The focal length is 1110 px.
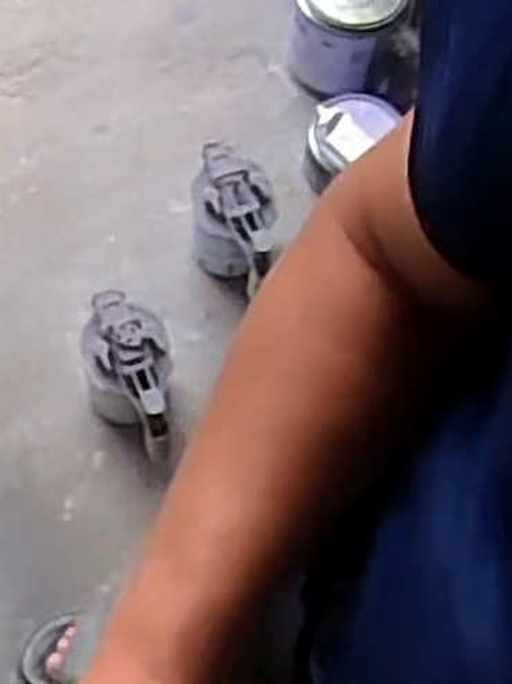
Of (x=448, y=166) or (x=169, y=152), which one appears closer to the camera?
(x=448, y=166)

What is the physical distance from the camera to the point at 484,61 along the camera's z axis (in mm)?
356

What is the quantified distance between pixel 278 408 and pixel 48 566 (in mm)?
971

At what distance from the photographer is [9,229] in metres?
1.523

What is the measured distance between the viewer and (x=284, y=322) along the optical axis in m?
0.443

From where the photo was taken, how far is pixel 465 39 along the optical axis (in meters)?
0.369

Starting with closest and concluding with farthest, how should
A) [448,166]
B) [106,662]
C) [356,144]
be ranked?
[448,166] → [106,662] → [356,144]

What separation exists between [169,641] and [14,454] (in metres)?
1.020

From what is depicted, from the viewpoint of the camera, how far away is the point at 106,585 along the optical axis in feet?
4.389

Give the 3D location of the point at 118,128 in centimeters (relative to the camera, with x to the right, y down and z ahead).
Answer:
(-19.9, -30.9, 158.7)

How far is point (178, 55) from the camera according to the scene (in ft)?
5.503

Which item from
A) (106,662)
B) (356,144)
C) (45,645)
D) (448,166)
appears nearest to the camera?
(448,166)

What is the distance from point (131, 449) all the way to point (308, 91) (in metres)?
0.628

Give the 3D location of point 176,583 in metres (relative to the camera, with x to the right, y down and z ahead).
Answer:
(-0.030, 0.090, 0.425)

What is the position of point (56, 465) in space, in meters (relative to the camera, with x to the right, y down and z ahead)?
(-0.253, 0.156, 1.407)

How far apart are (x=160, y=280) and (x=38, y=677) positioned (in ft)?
1.831

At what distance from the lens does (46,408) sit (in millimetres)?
1437

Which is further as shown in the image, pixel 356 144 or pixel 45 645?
pixel 356 144

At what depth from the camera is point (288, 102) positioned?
1.659m

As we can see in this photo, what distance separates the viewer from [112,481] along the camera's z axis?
1412 millimetres

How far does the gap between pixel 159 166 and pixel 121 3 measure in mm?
327

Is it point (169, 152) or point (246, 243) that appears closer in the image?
point (246, 243)

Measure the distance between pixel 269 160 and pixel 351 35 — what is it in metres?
0.213
